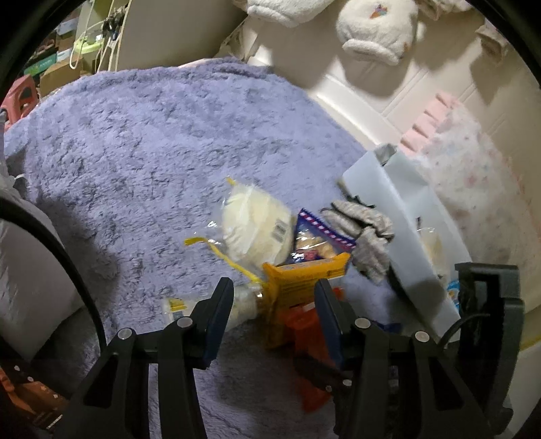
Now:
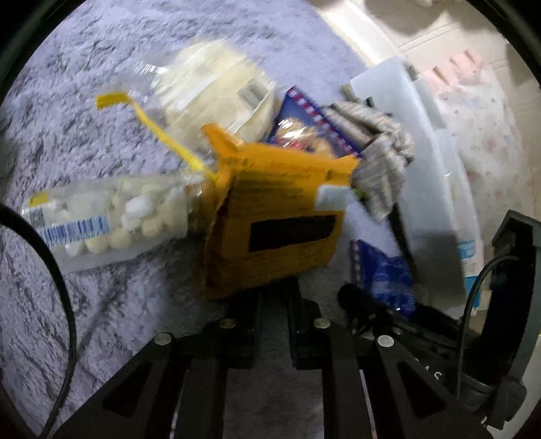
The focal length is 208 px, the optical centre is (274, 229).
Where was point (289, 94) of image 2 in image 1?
[300, 214]
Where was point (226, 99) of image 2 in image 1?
[266, 242]
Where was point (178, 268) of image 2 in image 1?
[249, 335]
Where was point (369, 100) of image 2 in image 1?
[356, 197]
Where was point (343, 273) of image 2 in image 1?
hidden
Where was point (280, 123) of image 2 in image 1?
[297, 238]
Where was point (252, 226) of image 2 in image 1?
[290, 308]
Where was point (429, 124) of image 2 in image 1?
[402, 202]
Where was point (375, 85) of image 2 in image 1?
[359, 182]
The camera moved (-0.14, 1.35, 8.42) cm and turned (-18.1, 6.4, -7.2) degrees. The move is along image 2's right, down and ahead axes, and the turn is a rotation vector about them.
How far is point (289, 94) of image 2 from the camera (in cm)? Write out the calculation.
In image 1: (300, 214)
Lens distortion: too large to triangulate
Estimated depth ~ 12.3 cm
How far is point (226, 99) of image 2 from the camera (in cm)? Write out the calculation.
In image 1: (266, 242)
Lens distortion: too large to triangulate
Estimated depth ~ 8.0 cm
